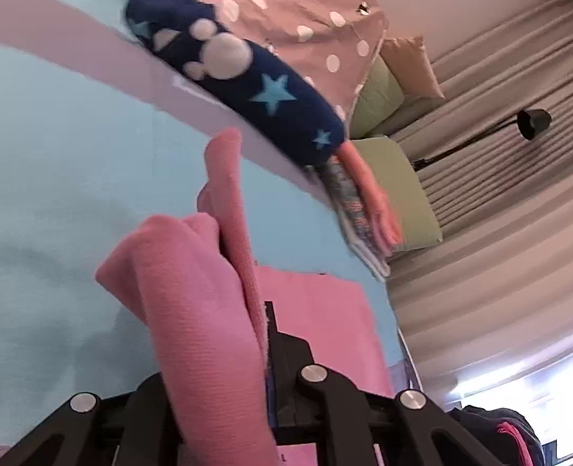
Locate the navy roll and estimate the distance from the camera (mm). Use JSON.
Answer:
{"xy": [246, 73], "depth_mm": 361}

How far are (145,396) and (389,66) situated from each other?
1.54 meters

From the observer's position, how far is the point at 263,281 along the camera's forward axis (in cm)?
26.3

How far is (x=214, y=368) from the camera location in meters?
0.06

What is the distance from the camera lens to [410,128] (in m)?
1.51

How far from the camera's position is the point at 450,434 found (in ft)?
0.18

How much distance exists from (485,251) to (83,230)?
4.759ft

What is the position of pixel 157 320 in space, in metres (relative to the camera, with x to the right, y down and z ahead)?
(-0.027, 0.019, 0.063)

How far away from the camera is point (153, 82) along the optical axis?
0.26 metres

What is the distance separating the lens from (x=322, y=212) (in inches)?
17.76

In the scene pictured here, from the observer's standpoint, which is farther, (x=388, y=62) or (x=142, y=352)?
(x=388, y=62)

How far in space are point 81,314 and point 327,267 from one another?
298mm

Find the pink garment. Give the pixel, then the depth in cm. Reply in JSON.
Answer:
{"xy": [199, 335], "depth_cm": 6.3}

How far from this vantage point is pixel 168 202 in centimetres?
21.2

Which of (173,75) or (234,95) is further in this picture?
(234,95)

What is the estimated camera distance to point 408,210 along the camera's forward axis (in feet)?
3.96

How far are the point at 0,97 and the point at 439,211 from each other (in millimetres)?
1495

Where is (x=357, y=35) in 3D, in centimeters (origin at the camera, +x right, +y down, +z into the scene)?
(29.7, -75.3, 104.5)

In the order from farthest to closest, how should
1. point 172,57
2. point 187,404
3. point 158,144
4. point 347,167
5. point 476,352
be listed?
1. point 476,352
2. point 347,167
3. point 172,57
4. point 158,144
5. point 187,404
